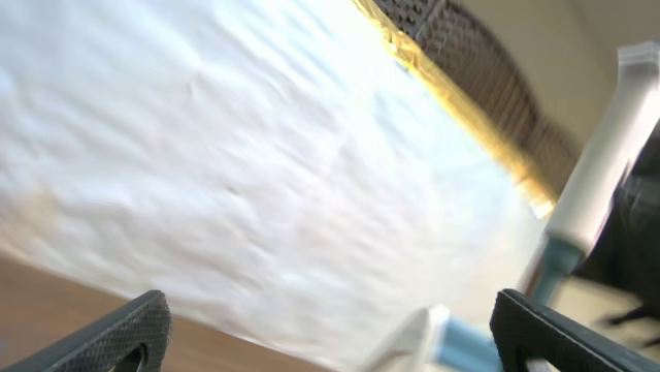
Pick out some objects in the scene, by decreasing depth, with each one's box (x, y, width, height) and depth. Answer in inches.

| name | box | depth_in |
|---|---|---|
| yellow tape strip | [353, 0, 204, 216] | 37.8 |
| brown woven basket | [375, 0, 205, 194] | 29.9 |
| white plastic sheet | [0, 0, 542, 369] | 25.6 |

